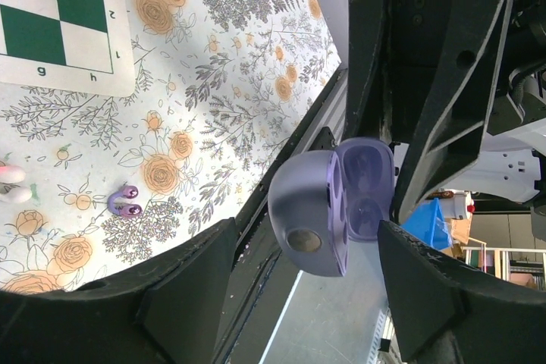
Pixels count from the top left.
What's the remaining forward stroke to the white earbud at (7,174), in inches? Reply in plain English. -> The white earbud at (7,174) lies ahead of the gripper tips, along the gripper axis, by 2.7 inches.
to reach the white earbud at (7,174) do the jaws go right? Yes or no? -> No.
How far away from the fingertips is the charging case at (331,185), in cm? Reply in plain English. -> The charging case at (331,185) lies roughly 3.5 centimeters from the fingertips.
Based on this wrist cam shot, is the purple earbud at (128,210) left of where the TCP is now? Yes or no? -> Yes.
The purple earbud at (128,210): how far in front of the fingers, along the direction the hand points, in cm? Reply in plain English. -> The forward distance from the fingertips along the gripper's pointing direction to the purple earbud at (128,210) is 9.1 centimeters.
